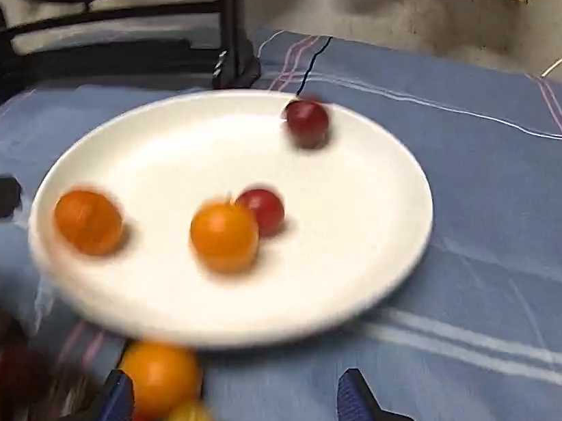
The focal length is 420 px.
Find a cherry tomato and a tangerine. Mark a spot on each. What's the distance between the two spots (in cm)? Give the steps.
Cherry tomato: pixel (262, 201), depth: about 24.2 cm
Tangerine: pixel (88, 220), depth: about 23.0 cm
Gap in the image plane: about 10.1 cm
Depth gap = 24.2 - 23.0 = 1.2 cm
Distance = sqrt(gap in the image plane^2 + depth gap^2) = sqrt(10.1^2 + 1.2^2) = 10.2 cm
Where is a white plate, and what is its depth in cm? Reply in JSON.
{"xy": [357, 198], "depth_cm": 27.9}
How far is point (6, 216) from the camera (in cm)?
15.5
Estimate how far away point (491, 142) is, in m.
0.343
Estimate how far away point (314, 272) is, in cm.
23.6
